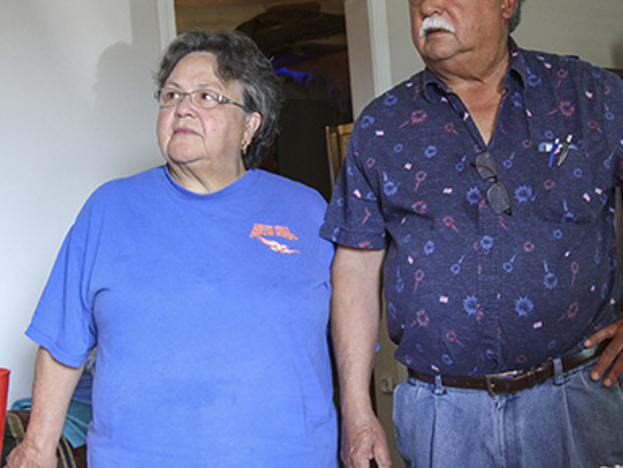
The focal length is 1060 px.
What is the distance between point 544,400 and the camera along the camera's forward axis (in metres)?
1.55

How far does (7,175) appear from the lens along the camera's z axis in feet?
10.0

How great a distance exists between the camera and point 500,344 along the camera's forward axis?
5.09 feet

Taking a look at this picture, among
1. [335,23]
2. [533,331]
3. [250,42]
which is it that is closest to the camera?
[533,331]

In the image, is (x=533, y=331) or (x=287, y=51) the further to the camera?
(x=287, y=51)

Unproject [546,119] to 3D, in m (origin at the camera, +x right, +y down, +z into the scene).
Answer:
(0.36, -0.18, 1.62)

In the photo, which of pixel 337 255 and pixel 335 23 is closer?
pixel 337 255

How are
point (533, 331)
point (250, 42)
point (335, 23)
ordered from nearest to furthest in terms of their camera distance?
1. point (533, 331)
2. point (250, 42)
3. point (335, 23)

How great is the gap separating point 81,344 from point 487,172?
681 mm

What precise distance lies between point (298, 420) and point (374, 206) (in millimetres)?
359

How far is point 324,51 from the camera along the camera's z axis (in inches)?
235

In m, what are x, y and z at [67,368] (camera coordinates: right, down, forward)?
(-0.38, 0.21, 1.69)

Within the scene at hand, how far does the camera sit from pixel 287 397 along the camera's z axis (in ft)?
5.32

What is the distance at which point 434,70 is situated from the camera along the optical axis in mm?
1701

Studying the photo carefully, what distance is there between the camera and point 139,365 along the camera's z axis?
1603 mm

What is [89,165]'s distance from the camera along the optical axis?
3210mm

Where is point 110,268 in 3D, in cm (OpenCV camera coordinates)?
(-31, 5, 165)

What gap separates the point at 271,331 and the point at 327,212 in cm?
24

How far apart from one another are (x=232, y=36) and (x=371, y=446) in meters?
0.74

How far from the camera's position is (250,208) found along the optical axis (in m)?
1.73

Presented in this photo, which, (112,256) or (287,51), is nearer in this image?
(112,256)

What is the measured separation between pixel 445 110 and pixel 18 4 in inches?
73.1

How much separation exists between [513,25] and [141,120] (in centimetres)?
180
